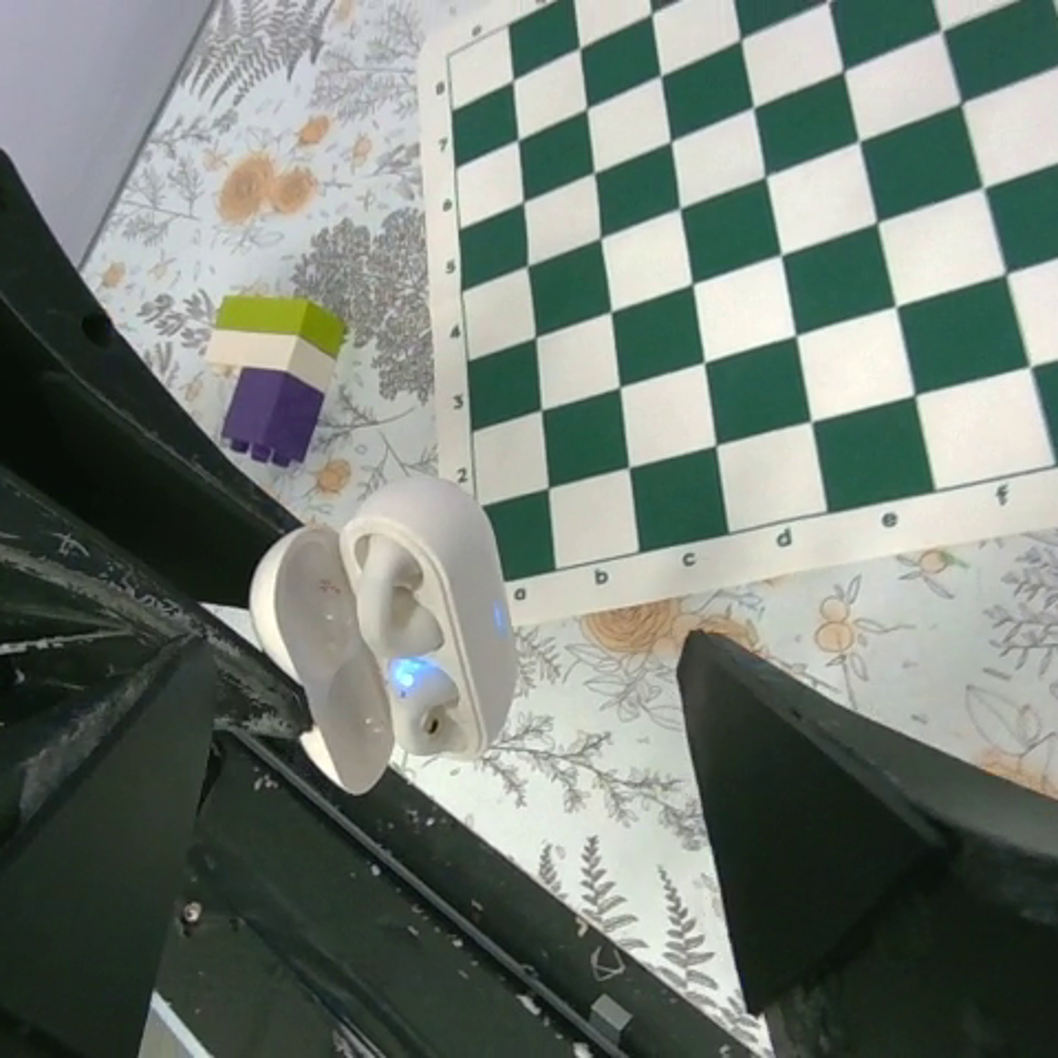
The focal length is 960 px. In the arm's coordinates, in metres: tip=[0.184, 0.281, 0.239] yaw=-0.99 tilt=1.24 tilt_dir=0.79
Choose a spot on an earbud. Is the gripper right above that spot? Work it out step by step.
Earbud: at (397, 622)
Going straight down, the gripper lands at: (800, 755)
Offset right in the image ~ -0.022 m
Offset up in the image ~ 0.012 m
Image right, in the arm's axes = (cos(yaw), sin(yaw)) = (cos(-0.99), sin(-0.99)) = (0.549, -0.836)
Image up, in the arm's axes = (-sin(yaw), cos(yaw)) = (0.836, 0.549)
Move = offset right * image right + offset up * image up = -0.022 * (0.549, -0.836) + 0.012 * (0.836, 0.549) = (-0.002, 0.025) m
Goal = tip + move = (0.184, 0.281) + (-0.002, 0.025) = (0.182, 0.306) m
Distance to move = sqrt((-0.002)**2 + 0.025**2) = 0.025 m
Lined up (within 0.02 m)? 0.025 >= 0.02, so no
